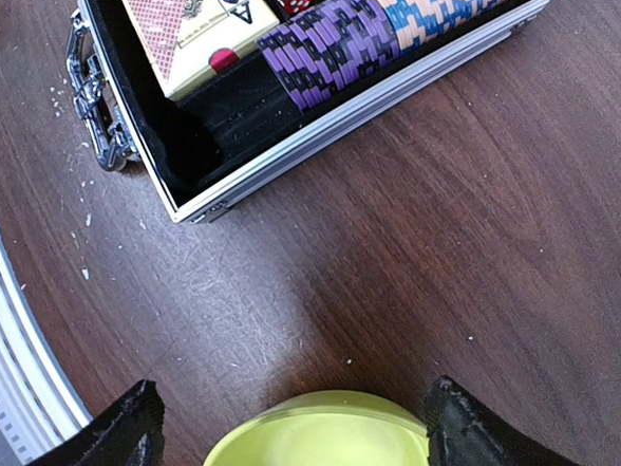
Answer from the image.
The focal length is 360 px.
Operator: Are the gripper fingertips closer than 20 centimeters to the yellow-green bowl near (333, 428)?
Robot: Yes.
